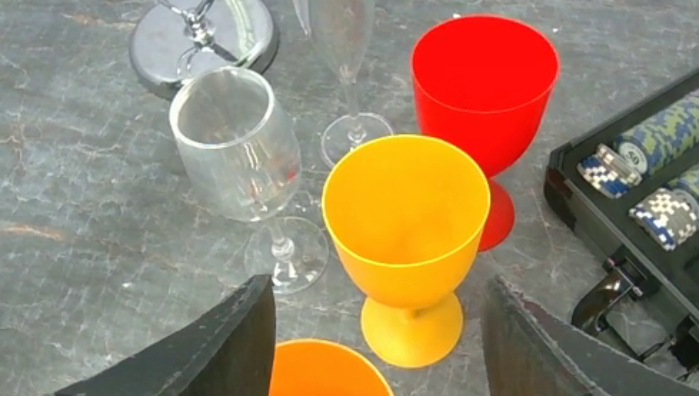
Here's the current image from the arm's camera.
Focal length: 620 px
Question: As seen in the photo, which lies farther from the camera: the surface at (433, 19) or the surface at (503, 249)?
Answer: the surface at (433, 19)

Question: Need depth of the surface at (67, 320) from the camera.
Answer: 48.4 cm

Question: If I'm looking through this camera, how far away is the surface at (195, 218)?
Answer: 52.2 cm

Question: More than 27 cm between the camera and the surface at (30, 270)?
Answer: yes

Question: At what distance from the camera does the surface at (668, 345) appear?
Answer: 39.4 cm

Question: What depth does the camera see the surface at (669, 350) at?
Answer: 39.5 cm

